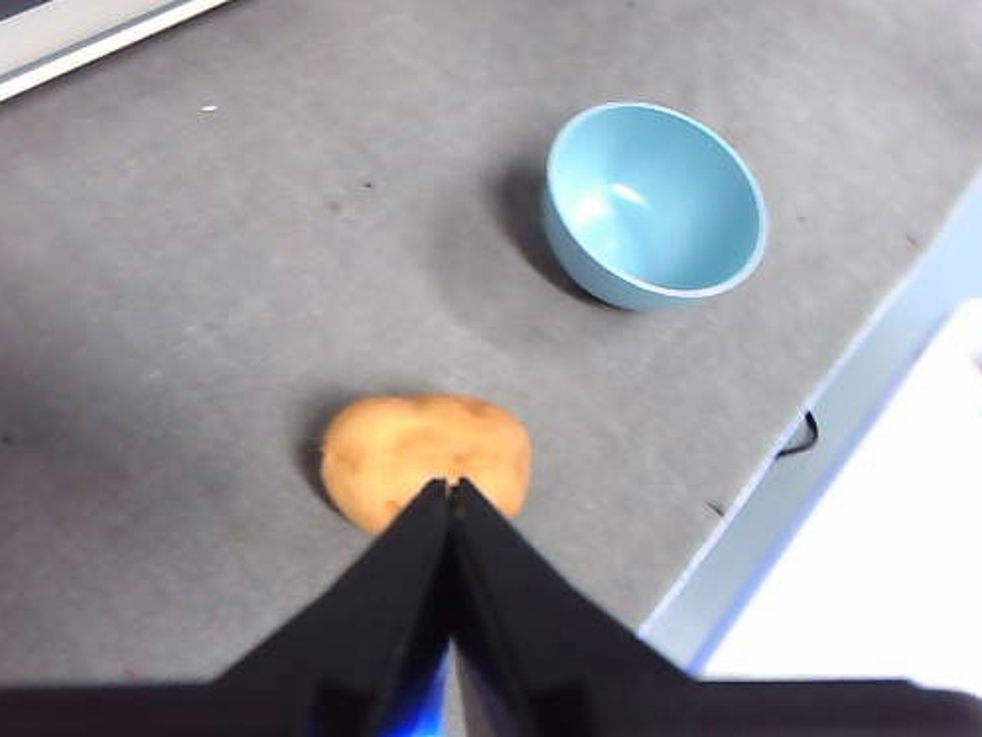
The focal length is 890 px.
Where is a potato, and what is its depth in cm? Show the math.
Pixel: (424, 456)
Endpoints: (319, 468), (530, 455)
Span in the image = √((530 − 319)² + (468 − 455)²) = 211 px
Physical span ≈ 9.2 cm
Distance from the camera = focal length × physical span / span in the image = 890 × 9.2 / 211 = 38.8 cm
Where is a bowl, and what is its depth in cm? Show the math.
Pixel: (653, 205)
Endpoints: (541, 206), (764, 206)
Span in the image = 764 − 541 = 223 px
Physical span ≈ 12.0 cm
Distance from the camera = focal length × physical span / span in the image = 890 × 12.0 / 223 = 47.9 cm
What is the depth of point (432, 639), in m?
0.105
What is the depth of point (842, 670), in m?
0.430
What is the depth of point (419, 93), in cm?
52.7
